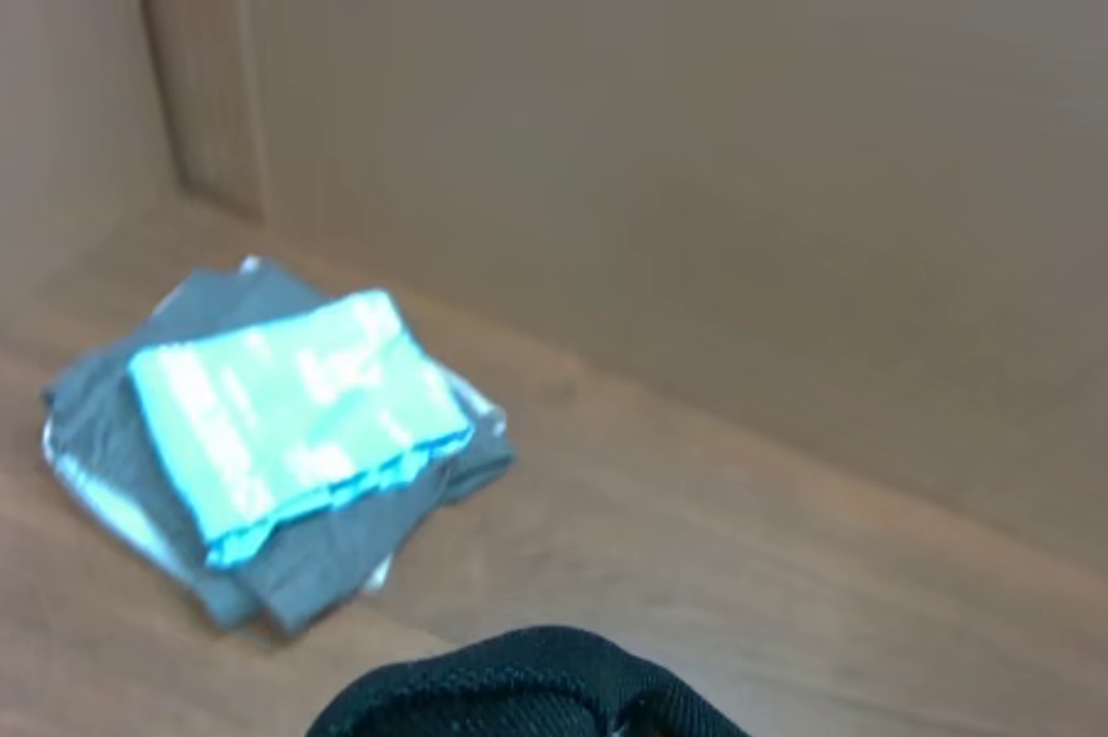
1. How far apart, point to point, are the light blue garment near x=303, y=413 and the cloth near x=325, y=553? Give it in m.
0.112 m
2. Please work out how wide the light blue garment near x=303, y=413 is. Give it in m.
0.227 m
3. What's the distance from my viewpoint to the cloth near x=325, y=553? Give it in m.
0.587 m
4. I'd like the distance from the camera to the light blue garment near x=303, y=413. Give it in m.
0.617 m
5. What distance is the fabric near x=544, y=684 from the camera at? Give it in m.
0.088 m
